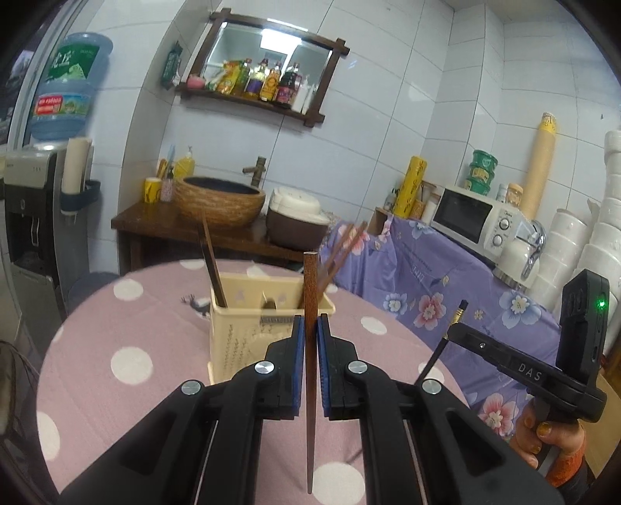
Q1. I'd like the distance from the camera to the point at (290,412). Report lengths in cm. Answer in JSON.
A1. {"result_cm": 6.3}

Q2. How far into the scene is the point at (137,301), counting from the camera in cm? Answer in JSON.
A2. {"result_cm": 36.3}

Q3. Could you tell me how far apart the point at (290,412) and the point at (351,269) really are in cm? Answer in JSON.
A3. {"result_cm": 86.5}

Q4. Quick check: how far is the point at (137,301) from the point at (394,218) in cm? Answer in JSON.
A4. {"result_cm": 121.0}

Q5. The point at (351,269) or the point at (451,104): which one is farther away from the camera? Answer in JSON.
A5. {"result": "point at (451,104)"}

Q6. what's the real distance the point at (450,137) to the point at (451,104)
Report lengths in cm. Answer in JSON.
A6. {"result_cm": 26.3}

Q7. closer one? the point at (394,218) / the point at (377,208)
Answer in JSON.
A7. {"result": "point at (394,218)"}

